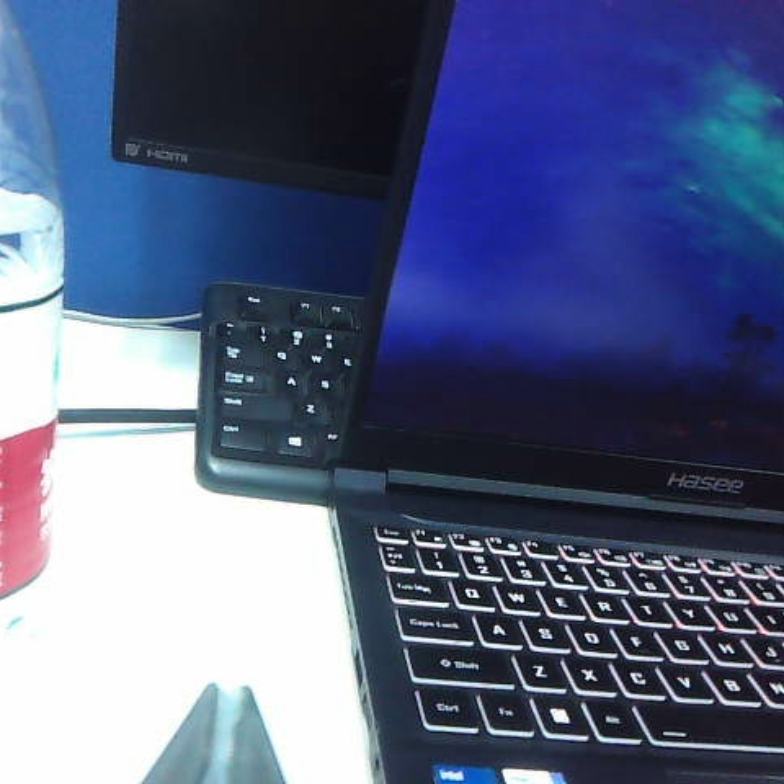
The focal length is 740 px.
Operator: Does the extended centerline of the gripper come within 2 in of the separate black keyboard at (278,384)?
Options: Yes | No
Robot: No
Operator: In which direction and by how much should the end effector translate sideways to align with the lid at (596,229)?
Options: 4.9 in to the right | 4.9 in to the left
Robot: 4.9 in to the right
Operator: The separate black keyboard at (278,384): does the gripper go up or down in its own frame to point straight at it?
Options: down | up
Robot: down
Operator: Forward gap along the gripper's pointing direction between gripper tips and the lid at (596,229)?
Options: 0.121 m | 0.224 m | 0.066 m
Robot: 0.224 m
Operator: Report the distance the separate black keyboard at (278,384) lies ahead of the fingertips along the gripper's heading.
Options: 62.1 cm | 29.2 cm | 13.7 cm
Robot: 29.2 cm
